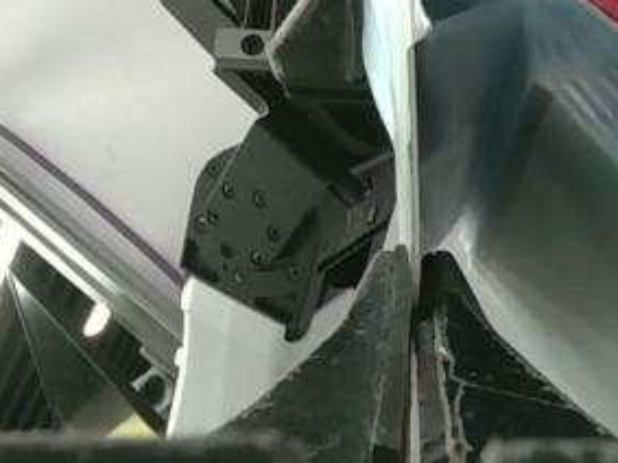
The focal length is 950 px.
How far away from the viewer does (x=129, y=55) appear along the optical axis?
0.81 meters

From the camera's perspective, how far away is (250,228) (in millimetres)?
351

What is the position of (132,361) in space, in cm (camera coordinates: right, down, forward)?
(-15.0, 11.1, 85.8)

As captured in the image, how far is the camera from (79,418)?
83.1 centimetres

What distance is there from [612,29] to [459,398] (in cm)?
5.5

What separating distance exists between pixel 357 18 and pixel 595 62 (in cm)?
8.7

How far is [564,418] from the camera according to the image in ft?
0.27

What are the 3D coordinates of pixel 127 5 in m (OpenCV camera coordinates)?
(-0.149, -0.190, 0.800)

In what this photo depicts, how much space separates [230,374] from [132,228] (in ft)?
1.64

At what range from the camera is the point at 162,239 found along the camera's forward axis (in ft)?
2.78

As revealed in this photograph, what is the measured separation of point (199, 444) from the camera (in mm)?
36

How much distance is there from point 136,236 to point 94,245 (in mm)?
37

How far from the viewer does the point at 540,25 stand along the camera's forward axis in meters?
0.12

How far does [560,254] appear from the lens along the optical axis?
0.14 meters

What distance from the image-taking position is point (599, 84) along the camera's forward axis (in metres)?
0.12

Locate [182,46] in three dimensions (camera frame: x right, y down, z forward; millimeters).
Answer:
(-101, -152, 782)

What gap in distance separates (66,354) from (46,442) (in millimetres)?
748

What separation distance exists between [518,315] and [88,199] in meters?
0.76
